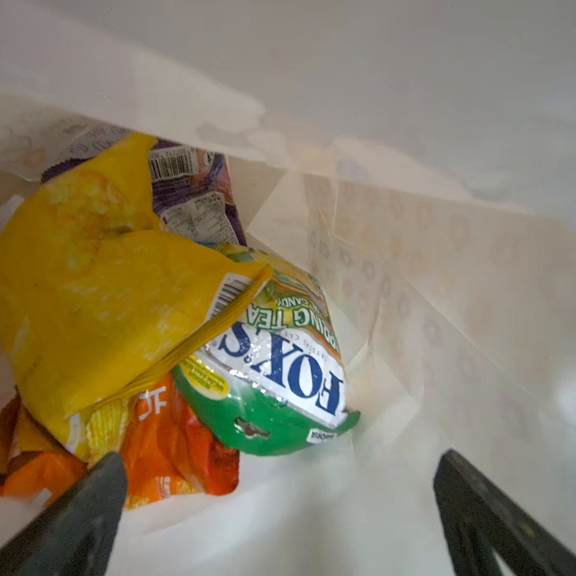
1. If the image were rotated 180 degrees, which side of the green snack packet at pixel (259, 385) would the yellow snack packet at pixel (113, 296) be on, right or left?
right
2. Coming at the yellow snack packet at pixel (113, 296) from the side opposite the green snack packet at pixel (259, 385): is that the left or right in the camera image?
left
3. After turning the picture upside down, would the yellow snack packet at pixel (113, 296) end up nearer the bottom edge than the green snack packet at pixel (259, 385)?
yes
